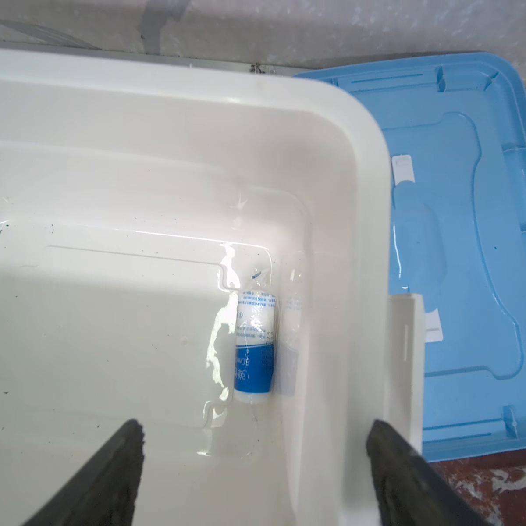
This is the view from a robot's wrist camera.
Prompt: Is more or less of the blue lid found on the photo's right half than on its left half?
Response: more

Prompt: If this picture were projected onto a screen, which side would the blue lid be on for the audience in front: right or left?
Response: right

